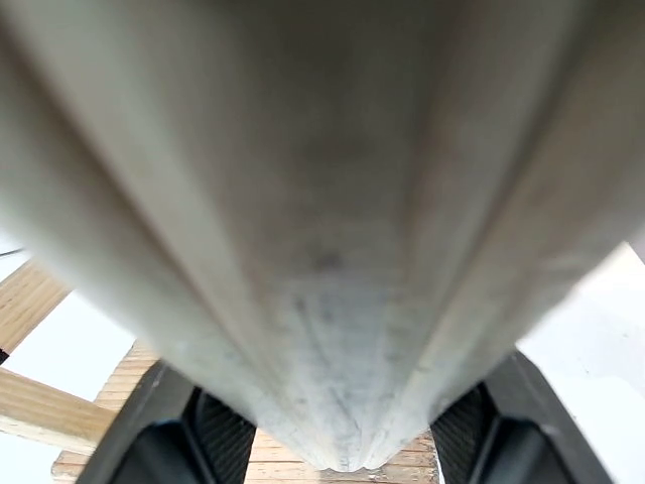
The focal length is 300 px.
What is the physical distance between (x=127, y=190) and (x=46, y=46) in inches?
0.69

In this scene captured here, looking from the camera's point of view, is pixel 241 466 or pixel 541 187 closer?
pixel 541 187

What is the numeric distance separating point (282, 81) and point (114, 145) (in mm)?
23

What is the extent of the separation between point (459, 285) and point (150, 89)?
0.05 m

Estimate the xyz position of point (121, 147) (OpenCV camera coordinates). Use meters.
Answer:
(-0.027, -0.014, 0.039)

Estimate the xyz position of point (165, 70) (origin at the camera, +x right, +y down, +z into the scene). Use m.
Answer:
(-0.019, -0.022, 0.034)

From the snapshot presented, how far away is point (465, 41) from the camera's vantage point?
3.3cm

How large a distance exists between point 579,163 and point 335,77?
3.3 cm

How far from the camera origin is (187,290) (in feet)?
0.16

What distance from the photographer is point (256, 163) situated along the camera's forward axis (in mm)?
39

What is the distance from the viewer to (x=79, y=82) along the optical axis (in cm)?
3.6

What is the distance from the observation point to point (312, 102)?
3.5cm

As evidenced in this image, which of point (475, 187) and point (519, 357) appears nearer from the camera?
point (475, 187)

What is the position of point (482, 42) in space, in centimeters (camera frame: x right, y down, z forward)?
(1.6, -2.3, 3.3)

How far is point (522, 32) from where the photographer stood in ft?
0.11

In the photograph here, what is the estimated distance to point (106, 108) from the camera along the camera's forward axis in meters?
0.04

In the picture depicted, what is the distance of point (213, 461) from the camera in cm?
6.1

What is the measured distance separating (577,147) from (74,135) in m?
0.06

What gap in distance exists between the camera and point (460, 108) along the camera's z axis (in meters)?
0.04

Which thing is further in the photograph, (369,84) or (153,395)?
(153,395)

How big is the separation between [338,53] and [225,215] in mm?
24
